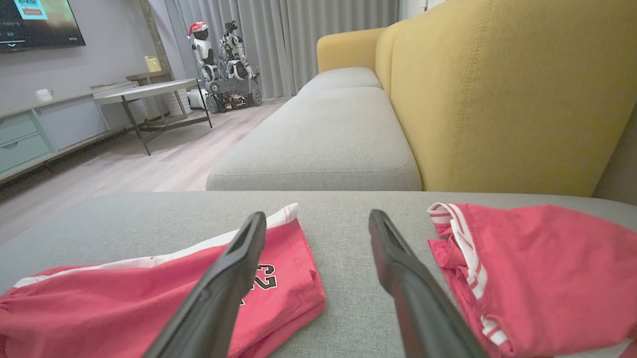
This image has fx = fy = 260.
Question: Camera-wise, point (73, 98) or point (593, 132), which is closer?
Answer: Point (593, 132).

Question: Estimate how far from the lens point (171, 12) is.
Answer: Looks like 334.8 cm.

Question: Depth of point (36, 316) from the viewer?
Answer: About 18.7 cm from the camera.

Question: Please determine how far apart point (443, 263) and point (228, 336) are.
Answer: Approximately 23.9 cm.

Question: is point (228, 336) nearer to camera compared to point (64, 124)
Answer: yep

